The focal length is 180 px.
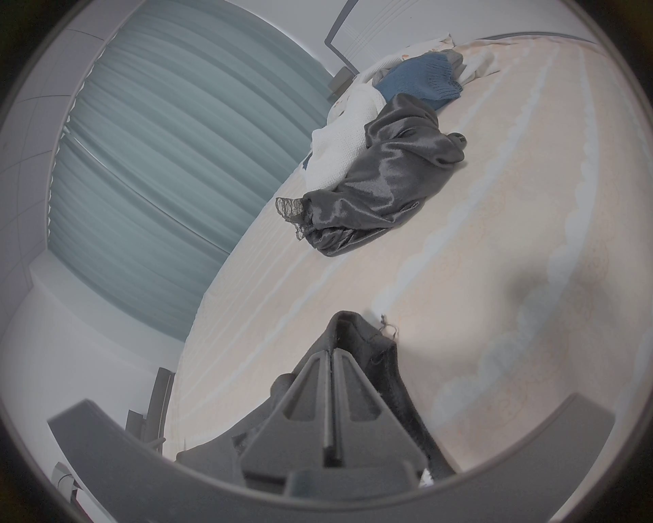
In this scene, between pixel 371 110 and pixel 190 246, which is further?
pixel 190 246

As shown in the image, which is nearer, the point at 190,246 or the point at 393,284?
the point at 393,284

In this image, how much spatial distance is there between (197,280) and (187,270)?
13.1cm

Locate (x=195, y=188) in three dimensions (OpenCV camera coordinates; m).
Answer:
(-0.994, -0.556, 1.088)

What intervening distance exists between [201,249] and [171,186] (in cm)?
57.7

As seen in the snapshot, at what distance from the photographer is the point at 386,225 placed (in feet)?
0.492

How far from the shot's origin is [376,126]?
0.142m

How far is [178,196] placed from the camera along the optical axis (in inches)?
42.20

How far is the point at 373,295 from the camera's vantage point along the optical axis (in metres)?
0.134

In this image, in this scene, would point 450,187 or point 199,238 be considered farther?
point 199,238

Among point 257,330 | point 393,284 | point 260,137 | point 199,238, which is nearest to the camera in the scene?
point 393,284

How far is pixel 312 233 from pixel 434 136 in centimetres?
16.7

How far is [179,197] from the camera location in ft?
3.531

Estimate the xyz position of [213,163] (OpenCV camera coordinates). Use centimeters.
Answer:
(-82.0, -71.4, 104.6)

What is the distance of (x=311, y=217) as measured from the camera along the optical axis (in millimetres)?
212

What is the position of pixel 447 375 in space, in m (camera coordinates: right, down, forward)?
(0.063, 0.059, 0.070)

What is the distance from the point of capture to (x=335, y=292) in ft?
0.552

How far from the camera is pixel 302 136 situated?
113.4cm

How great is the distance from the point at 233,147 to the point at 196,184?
39.4 centimetres

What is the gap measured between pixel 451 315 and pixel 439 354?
2.3cm

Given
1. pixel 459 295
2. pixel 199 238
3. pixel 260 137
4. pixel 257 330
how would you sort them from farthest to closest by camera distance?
pixel 199 238, pixel 260 137, pixel 257 330, pixel 459 295

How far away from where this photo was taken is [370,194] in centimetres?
16.0

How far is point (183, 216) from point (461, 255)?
5.461 ft
